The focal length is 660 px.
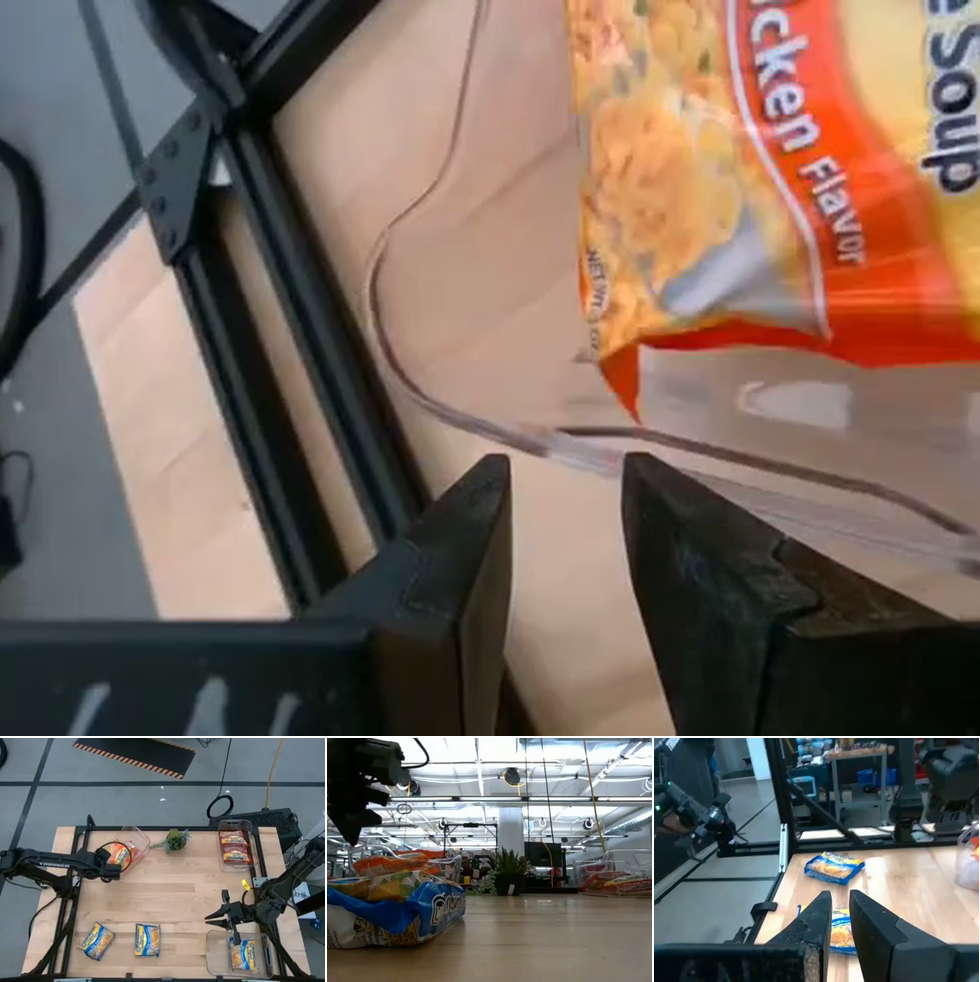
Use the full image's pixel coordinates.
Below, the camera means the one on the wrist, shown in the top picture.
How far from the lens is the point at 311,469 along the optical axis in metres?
0.288

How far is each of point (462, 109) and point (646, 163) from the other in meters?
0.153

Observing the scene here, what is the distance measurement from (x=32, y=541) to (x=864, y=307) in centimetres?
219.1

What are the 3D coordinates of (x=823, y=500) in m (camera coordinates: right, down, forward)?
(0.101, 0.040, 0.195)

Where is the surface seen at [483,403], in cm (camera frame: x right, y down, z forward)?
(-0.3, 1.4, 25.5)

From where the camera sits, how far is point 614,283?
0.481ft

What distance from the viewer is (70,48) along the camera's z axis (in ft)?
6.590

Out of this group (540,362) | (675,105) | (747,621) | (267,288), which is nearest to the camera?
(747,621)

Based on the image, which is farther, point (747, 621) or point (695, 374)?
point (695, 374)

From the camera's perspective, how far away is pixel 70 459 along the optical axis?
173.9 cm

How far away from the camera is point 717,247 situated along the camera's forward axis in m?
0.130

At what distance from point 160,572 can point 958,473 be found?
34.3 cm

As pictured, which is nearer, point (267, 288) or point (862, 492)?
point (862, 492)

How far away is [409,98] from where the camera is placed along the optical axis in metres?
0.285

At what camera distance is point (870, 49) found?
0.113m

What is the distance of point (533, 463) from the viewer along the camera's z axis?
24.3cm

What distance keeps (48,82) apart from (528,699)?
8.159 feet
